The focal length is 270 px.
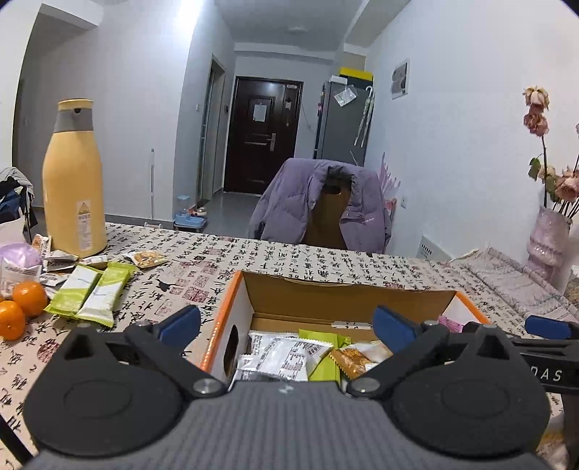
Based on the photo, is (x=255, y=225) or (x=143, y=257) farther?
(x=255, y=225)

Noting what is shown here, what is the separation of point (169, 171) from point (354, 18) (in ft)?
8.930

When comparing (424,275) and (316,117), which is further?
(316,117)

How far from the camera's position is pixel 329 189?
1166 millimetres

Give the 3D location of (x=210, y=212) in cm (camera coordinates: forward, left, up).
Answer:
(341.3, 99.4, 37.9)

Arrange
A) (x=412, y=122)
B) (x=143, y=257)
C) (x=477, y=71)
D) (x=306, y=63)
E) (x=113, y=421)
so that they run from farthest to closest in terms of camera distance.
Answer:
(x=306, y=63)
(x=412, y=122)
(x=477, y=71)
(x=143, y=257)
(x=113, y=421)

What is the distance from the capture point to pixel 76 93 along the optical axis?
203.0 centimetres

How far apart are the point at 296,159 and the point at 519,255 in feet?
3.350

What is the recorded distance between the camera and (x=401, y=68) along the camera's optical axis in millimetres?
1838

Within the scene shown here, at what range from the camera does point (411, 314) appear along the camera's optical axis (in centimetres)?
36.0

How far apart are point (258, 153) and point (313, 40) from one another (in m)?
2.138

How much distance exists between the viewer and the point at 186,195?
2.898 meters

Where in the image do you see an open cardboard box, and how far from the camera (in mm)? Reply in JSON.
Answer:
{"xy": [232, 303], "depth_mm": 274}

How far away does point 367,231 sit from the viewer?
45.00 inches

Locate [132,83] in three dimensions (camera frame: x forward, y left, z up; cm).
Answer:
(208.5, 158.2, 161.6)

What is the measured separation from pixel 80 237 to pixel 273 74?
4562 mm

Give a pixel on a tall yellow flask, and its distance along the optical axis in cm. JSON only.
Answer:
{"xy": [72, 180], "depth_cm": 36.6}

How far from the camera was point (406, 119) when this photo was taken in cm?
181.5

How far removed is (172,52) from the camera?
201.6 centimetres

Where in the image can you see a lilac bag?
(17,260)
